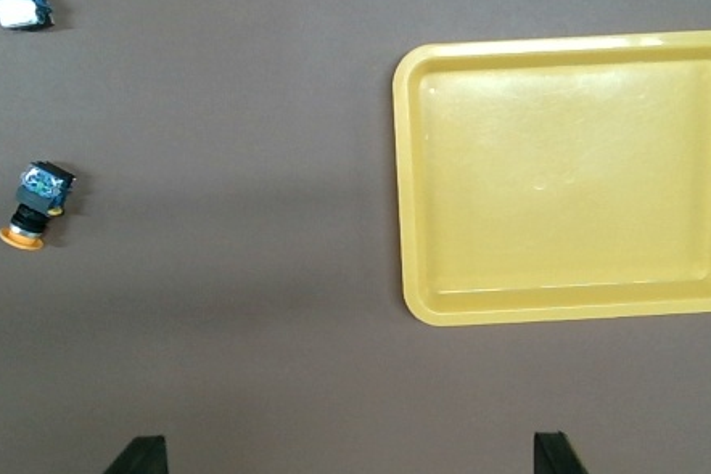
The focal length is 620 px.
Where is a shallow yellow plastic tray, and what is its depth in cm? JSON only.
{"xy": [576, 169], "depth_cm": 59.9}
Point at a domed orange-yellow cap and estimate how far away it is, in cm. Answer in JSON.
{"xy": [23, 241], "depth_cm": 58.2}
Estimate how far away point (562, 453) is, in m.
0.135
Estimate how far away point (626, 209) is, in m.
0.607
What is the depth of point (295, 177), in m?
0.600
